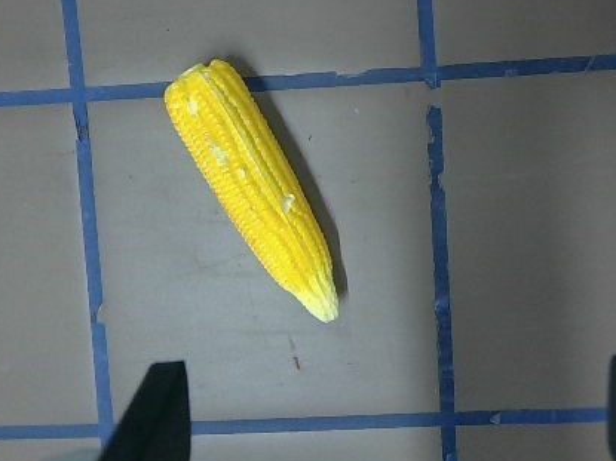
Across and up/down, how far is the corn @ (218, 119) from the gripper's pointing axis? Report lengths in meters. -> 0.088 meters to the left, 0.034 meters up.
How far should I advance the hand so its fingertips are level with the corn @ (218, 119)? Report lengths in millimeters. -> 263 millimeters.
